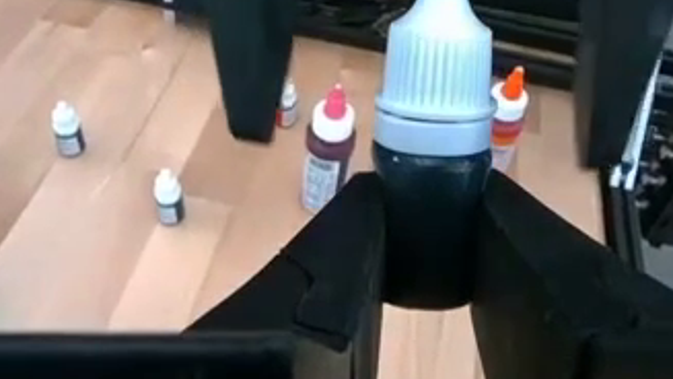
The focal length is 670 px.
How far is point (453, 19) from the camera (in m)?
0.103
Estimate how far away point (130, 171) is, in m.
0.512
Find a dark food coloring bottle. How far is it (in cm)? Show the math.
Location: (433, 101)
Edge pixels: (376, 133), (489, 141)
Span in pixels = √((489 − 376)² + (141 − 133)²) = 113 px
Physical span ≈ 1.7 cm
Distance from the camera = focal length × physical span / span in pixels = 670 × 1.7 / 113 = 10.1 cm
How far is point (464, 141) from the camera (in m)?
0.099
